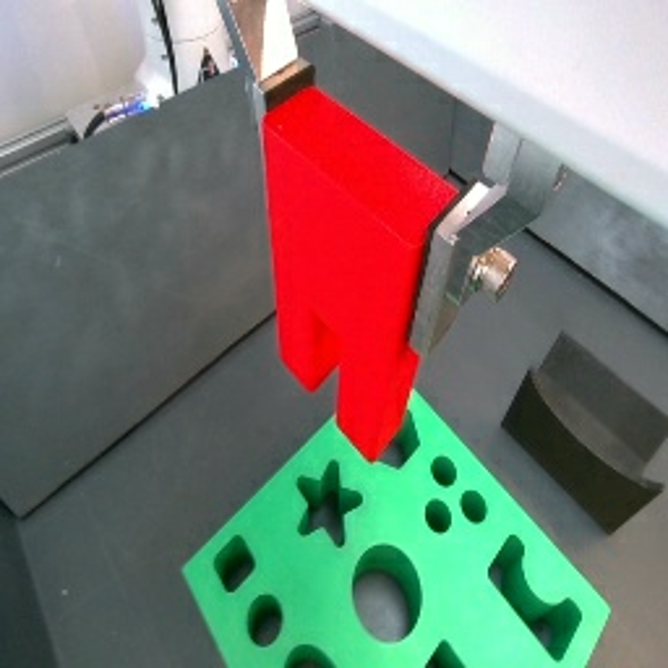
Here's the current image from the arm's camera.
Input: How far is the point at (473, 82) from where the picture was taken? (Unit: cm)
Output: 7.4 cm
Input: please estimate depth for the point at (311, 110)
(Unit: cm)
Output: 14.0 cm
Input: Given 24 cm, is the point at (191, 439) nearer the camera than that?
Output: no
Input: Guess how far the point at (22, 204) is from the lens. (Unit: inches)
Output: 12.4 in
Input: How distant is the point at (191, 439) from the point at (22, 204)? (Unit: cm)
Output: 21.4 cm
